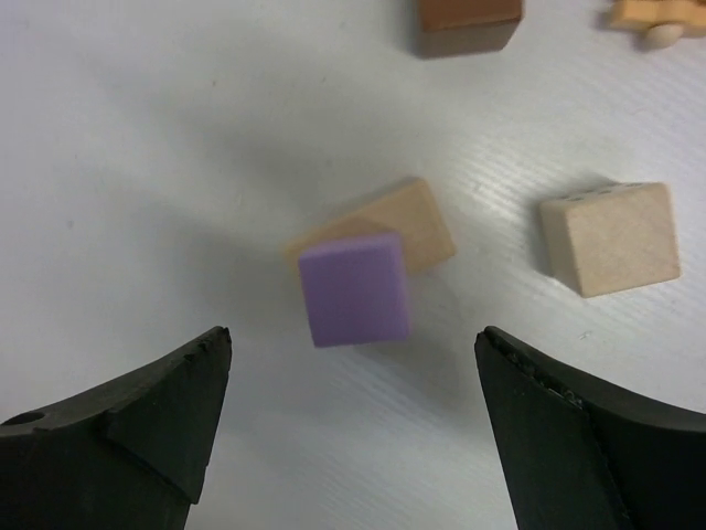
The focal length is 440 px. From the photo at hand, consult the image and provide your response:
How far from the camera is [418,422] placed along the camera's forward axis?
0.589 ft

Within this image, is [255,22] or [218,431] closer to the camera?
[255,22]

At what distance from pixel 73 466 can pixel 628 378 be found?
0.583ft

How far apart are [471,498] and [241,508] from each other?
0.104 meters

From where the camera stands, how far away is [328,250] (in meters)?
0.129

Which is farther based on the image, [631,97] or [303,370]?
[303,370]

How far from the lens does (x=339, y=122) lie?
6.37 inches

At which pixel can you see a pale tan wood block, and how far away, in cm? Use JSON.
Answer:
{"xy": [425, 219], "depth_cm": 15.2}

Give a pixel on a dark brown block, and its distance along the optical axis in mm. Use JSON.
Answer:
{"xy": [468, 22], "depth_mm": 123}

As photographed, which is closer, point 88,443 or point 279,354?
point 88,443

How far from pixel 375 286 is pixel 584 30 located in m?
0.114

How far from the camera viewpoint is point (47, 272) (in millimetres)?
190

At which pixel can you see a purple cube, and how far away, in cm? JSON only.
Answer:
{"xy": [355, 289], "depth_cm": 12.8}

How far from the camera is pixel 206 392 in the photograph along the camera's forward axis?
124 mm

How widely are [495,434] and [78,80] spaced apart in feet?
0.665

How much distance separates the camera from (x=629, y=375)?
16.5 cm

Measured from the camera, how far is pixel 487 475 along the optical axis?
0.589 ft

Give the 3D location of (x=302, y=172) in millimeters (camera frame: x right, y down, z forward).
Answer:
(-21, -37, 167)

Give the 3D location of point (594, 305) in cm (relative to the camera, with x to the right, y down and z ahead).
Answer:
(8.8, 1.4, 16.2)

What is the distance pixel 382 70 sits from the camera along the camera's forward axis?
0.156m
